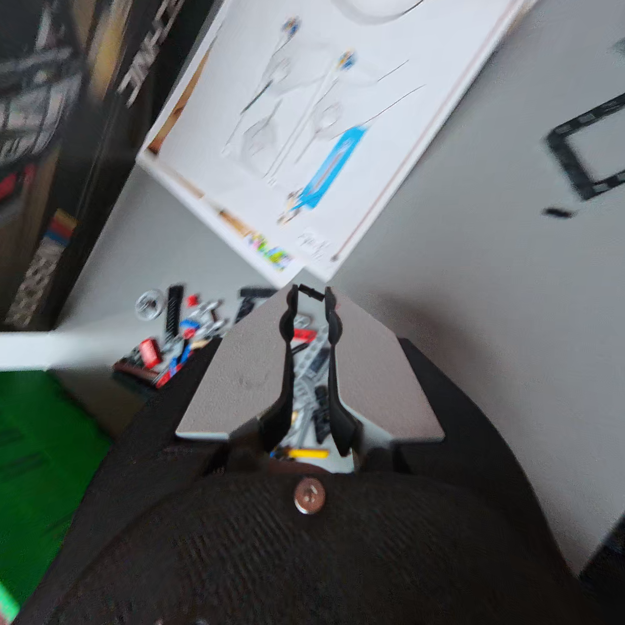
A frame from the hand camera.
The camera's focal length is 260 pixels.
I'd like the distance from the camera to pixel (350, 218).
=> 20.6 centimeters
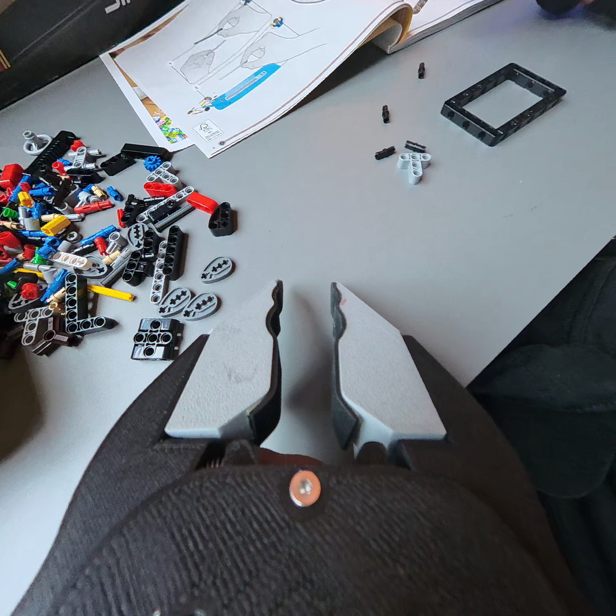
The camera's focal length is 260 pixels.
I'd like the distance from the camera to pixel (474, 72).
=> 24.1 centimeters
